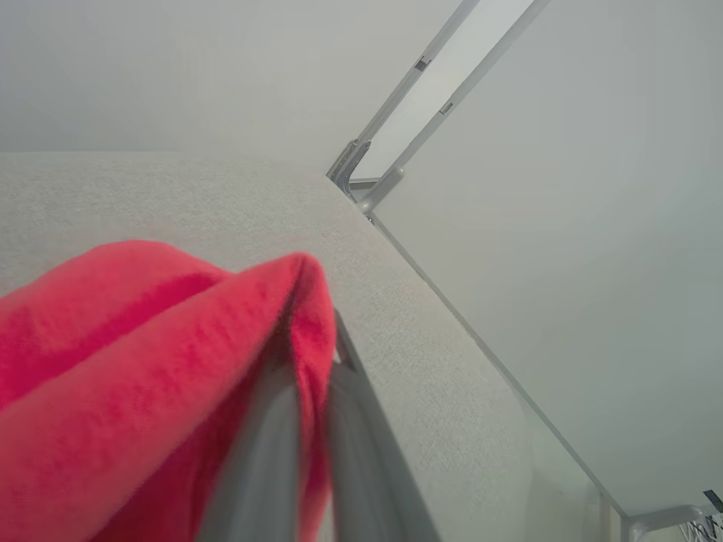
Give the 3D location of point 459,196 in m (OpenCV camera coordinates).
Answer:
(0.248, -0.191, 0.989)

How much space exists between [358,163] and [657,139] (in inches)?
27.00

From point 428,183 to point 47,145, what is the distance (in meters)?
0.837

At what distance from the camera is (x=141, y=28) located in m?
0.438

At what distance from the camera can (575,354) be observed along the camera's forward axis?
926mm

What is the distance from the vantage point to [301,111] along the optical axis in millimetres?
811

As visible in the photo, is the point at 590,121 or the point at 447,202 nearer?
the point at 590,121

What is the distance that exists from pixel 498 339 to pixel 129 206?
937mm

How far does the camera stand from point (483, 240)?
0.979 metres

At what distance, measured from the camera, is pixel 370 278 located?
1.468 ft

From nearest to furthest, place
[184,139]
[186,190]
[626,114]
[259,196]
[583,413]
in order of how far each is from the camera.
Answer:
[186,190]
[259,196]
[184,139]
[626,114]
[583,413]

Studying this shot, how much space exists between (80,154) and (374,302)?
1.022 ft

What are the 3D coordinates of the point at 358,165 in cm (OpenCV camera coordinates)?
(-1.0, -31.8, 112.6)

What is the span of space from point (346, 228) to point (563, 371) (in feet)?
2.407

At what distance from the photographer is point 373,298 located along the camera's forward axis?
16.55 inches

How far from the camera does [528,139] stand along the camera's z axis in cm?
88.7

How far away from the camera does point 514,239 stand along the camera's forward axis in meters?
0.944

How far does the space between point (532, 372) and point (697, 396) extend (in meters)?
0.310

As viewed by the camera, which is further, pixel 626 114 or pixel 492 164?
pixel 492 164

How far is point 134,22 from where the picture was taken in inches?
16.79

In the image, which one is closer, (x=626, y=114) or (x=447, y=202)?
(x=626, y=114)

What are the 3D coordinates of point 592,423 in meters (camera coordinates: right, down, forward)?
(0.523, 0.348, 0.905)

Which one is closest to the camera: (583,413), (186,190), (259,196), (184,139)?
(186,190)
